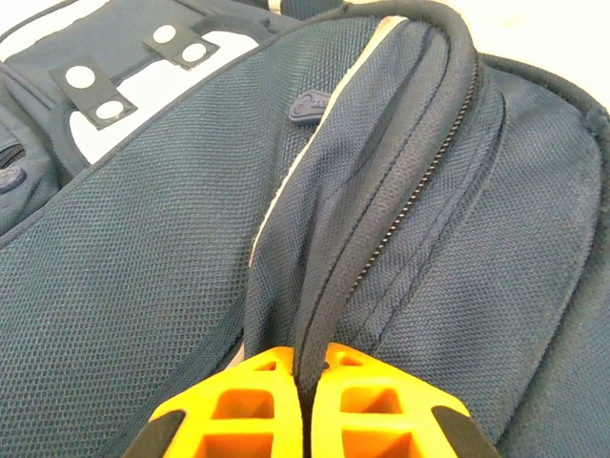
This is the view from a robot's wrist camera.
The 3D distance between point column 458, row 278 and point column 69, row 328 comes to 0.129 meters.
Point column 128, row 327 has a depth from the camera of 0.127 meters.
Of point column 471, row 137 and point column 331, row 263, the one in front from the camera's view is point column 331, row 263.
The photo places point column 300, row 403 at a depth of 0.069 meters.
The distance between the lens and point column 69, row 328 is 0.126 meters.
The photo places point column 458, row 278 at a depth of 0.110 meters.
